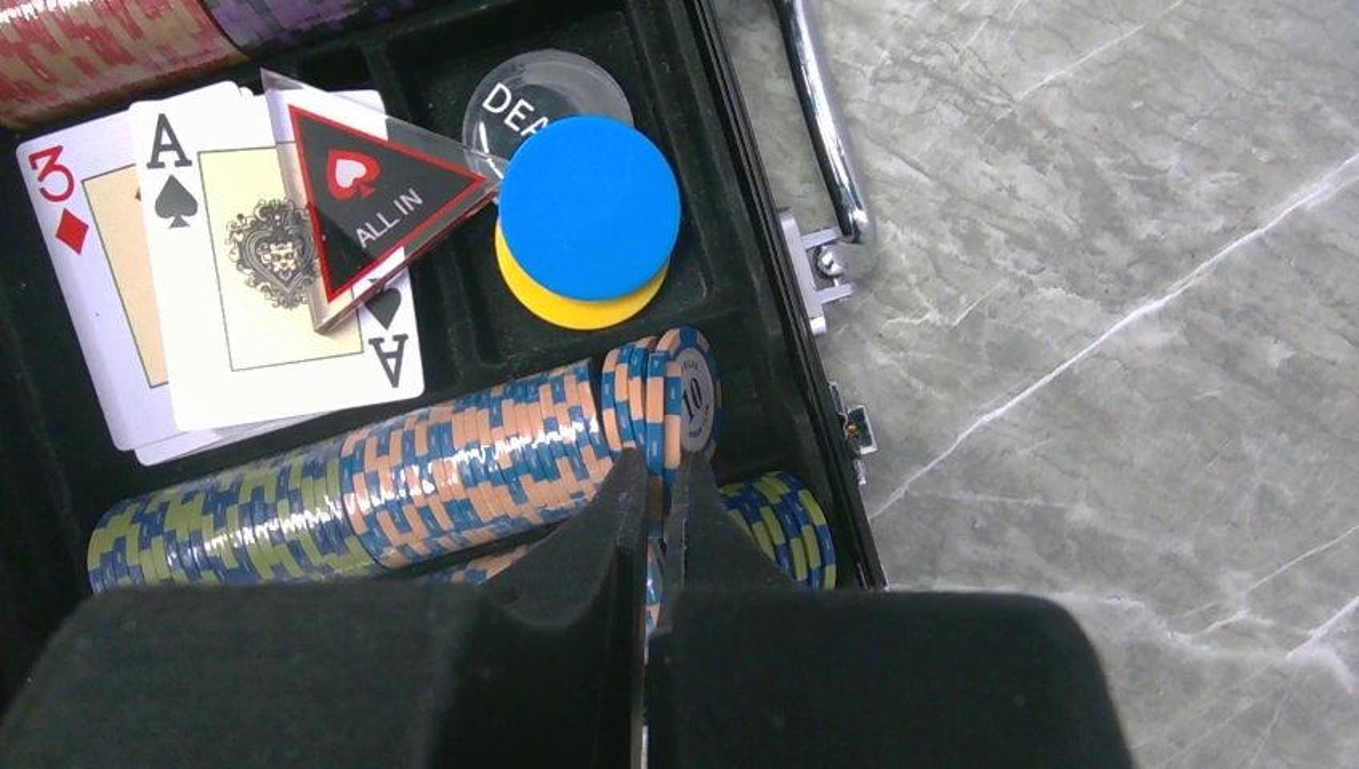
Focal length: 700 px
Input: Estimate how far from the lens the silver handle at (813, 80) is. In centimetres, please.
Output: Depth: 20.4 cm.
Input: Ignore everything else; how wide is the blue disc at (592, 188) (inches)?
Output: roughly 1.9 in
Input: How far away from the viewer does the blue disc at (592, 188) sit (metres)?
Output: Looks like 0.189 m.
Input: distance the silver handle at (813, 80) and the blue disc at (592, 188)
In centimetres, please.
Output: 7.4 cm or so.
